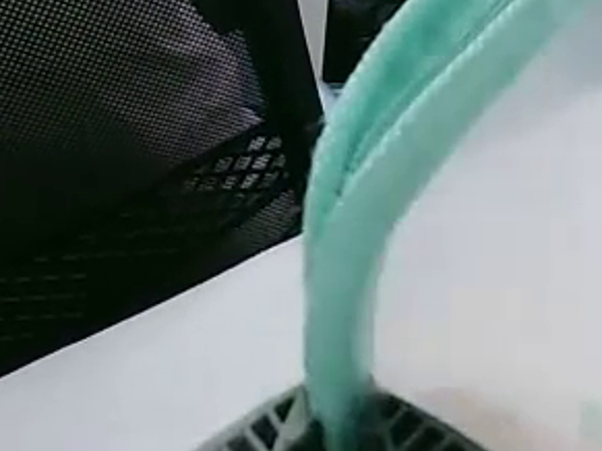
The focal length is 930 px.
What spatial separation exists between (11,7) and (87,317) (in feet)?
0.84

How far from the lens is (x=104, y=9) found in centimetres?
68.7

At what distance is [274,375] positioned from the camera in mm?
395

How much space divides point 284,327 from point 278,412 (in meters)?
0.29

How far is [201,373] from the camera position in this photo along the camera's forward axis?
411mm

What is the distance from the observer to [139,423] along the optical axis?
400mm

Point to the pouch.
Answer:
(530,224)

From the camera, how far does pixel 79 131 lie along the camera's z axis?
2.423ft

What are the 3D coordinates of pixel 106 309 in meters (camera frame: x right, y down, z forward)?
(-0.159, 0.069, 0.787)

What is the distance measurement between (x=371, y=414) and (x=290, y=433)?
0.01 metres

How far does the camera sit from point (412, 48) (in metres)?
0.13

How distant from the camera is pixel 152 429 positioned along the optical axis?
0.39 m

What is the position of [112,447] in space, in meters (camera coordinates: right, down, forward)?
(-0.077, 0.091, 0.393)

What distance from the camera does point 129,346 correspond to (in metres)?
0.44
